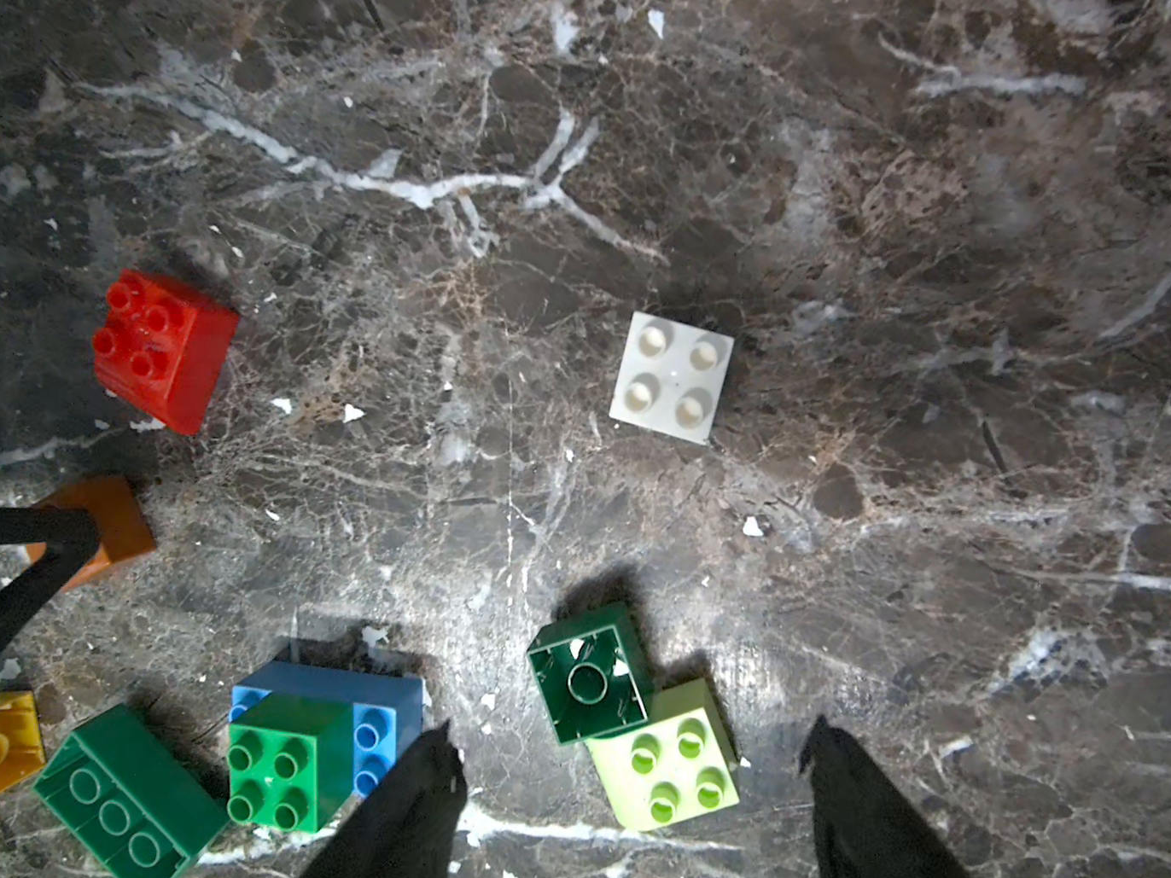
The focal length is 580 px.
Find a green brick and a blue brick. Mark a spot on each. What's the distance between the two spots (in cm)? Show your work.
Green brick: at (665, 766), depth ≈ 18.7 cm
Blue brick: at (387, 699), depth ≈ 20.5 cm
Offset in the image plane ≈ 9.9 cm
Depth offset = 20.5 − 18.7 = 1.8 cm
Total distance = √(offset in the image plane² + depth offset²) = √(9.9² + 1.8²) = 10.1 cm
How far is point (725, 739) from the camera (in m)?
0.20
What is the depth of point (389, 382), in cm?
21.0
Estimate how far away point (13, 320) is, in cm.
23.0
